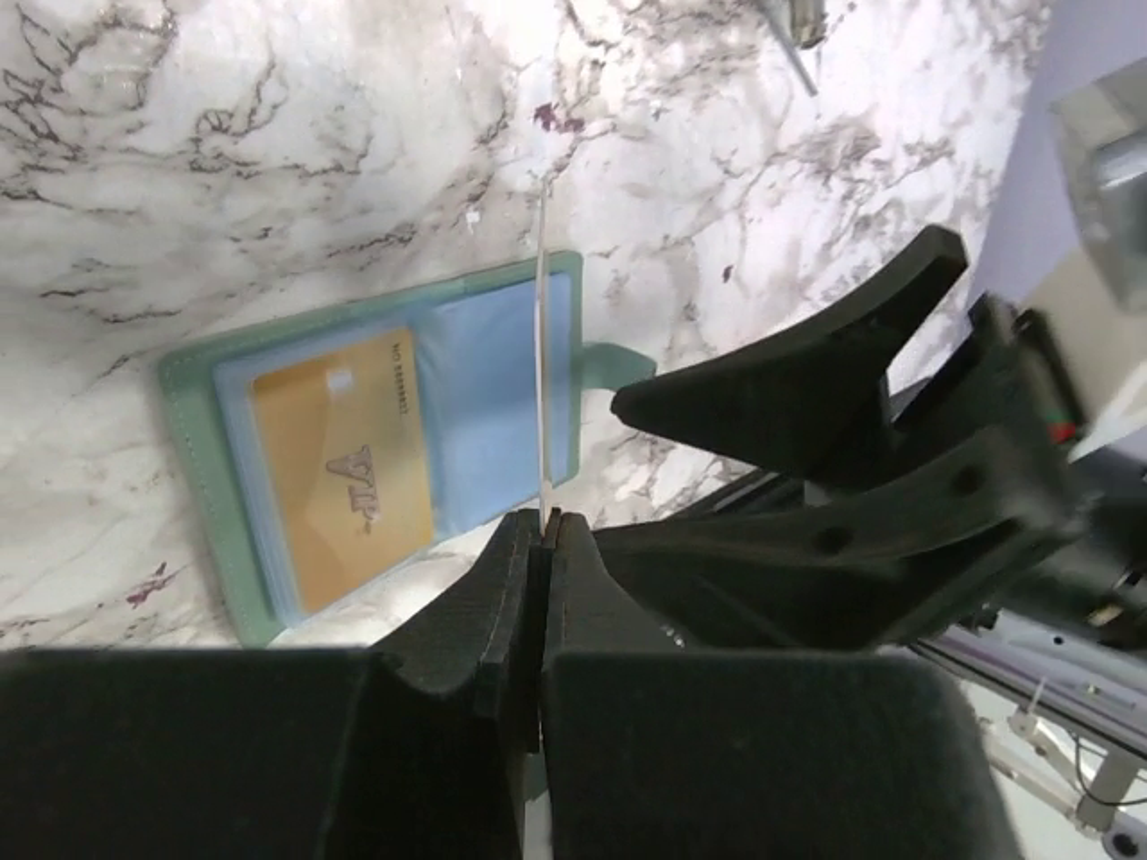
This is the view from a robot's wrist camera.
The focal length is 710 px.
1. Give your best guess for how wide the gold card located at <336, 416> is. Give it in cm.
5.4cm.
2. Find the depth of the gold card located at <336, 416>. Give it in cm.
21.7cm.
